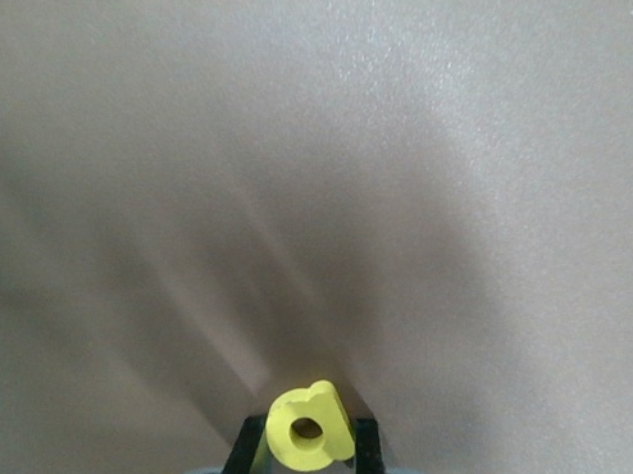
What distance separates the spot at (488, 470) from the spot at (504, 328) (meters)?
Roughly 0.048 m.
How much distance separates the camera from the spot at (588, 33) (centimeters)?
Approximately 12.7 cm.
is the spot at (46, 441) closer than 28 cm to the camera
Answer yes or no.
yes
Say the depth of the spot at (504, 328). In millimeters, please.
Roughly 143 mm from the viewpoint.
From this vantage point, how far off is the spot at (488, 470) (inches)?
I'd estimate 6.0 in.
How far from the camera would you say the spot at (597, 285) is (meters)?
It's roughly 0.138 m from the lens.
